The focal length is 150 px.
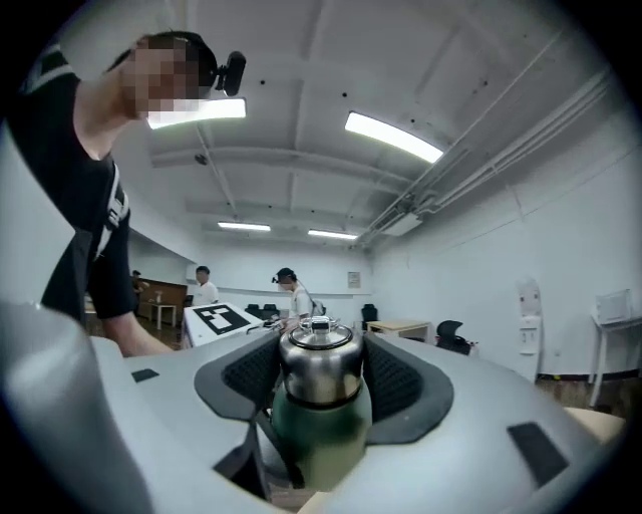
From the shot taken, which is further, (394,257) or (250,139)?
(394,257)

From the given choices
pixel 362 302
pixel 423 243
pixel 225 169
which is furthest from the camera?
pixel 362 302

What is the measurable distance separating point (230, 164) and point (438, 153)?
3.058m

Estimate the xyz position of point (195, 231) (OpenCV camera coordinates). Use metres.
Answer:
(-3.835, -0.852, 3.736)

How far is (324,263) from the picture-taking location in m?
4.763

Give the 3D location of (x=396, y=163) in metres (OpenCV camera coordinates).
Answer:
(1.299, -1.706, 2.266)

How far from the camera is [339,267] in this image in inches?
189.60

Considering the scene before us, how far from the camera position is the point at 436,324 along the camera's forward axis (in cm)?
238.6

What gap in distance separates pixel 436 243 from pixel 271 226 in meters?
4.167

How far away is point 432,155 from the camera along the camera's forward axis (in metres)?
1.321

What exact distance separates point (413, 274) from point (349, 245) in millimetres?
2230

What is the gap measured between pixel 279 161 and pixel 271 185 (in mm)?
722

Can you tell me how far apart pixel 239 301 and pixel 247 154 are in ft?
12.631

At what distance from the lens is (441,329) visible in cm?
103.0

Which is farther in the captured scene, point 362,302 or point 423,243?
point 362,302

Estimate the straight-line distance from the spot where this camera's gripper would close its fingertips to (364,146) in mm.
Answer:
2773

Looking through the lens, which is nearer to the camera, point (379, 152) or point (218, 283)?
point (379, 152)

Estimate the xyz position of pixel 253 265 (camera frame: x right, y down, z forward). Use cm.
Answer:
(-211.9, 17.5, 437.9)

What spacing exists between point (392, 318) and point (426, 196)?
306.4cm

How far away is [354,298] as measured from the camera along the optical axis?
4716 mm

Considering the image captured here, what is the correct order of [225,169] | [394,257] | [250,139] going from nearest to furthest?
1. [250,139]
2. [225,169]
3. [394,257]

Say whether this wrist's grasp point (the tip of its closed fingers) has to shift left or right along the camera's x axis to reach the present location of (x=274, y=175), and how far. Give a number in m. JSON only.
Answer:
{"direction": "left", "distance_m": 0.928}

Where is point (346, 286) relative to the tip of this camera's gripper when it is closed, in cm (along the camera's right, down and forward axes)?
(75.2, 79.7, 462.6)

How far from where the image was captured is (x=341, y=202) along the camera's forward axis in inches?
131.95

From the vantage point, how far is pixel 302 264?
4636 millimetres

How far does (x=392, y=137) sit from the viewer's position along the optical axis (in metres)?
1.230

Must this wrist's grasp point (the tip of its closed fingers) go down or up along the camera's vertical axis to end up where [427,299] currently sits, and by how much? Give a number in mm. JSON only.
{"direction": "down", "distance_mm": 762}
